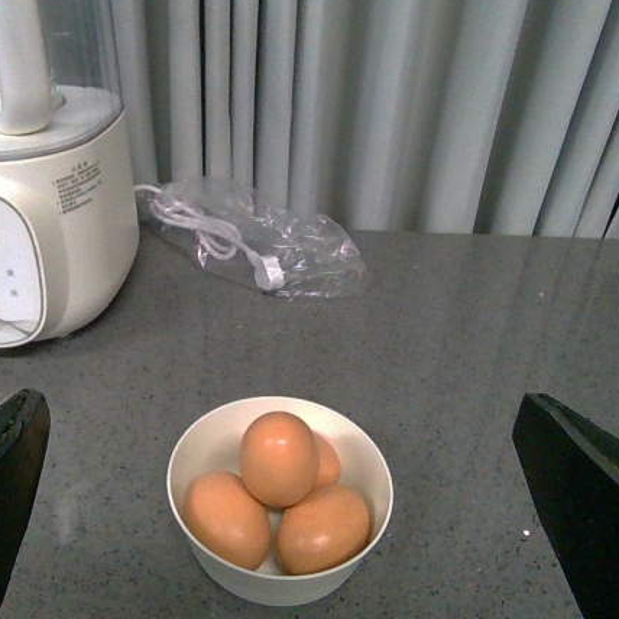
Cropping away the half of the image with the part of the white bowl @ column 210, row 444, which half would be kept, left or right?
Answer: right
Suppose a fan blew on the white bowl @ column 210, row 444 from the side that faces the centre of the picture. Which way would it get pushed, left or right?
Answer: left
